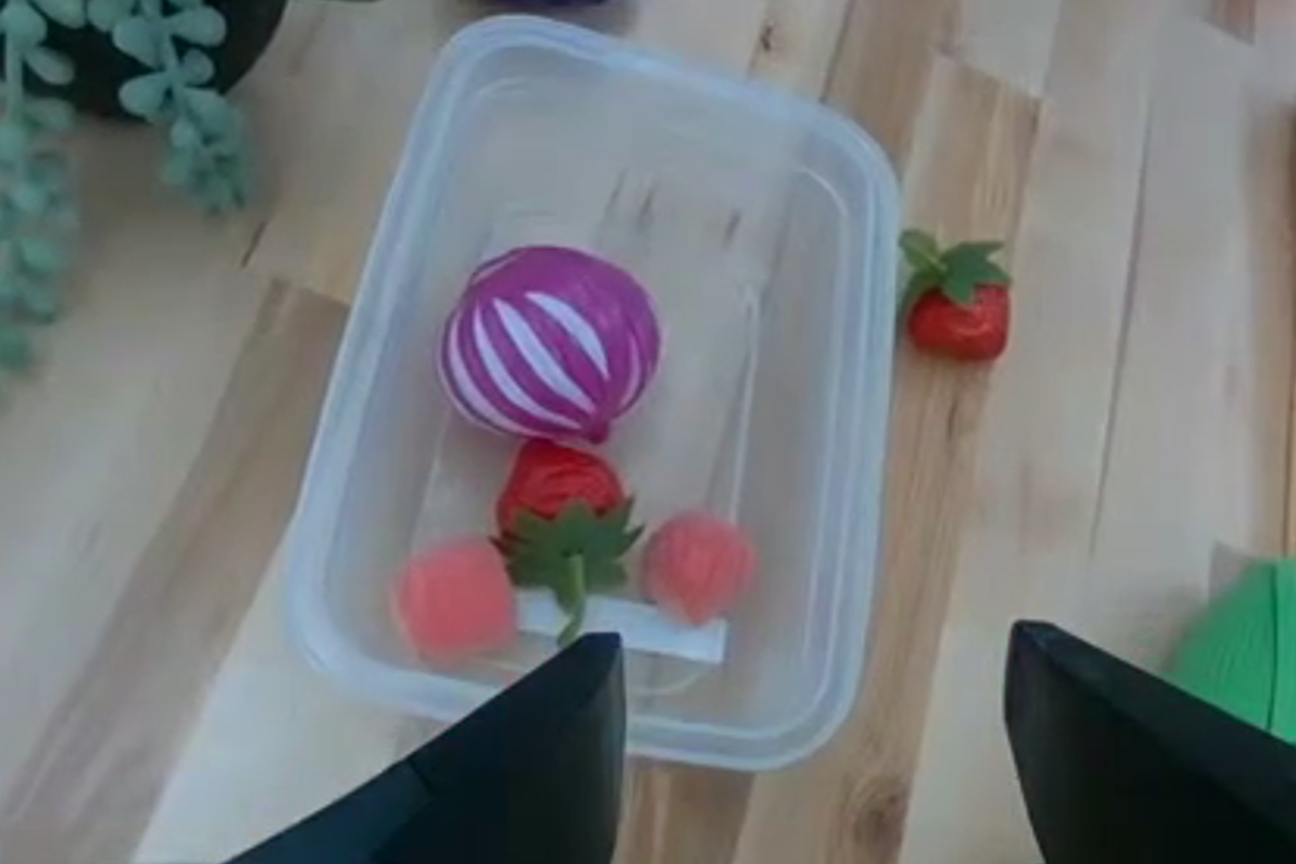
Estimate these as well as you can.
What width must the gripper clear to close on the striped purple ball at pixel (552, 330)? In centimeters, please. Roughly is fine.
Close to 5 centimeters.
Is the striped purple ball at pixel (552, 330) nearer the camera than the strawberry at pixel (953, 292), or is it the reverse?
It's the striped purple ball.
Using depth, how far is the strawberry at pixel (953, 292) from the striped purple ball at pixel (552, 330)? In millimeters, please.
I'd say 127 millimeters.
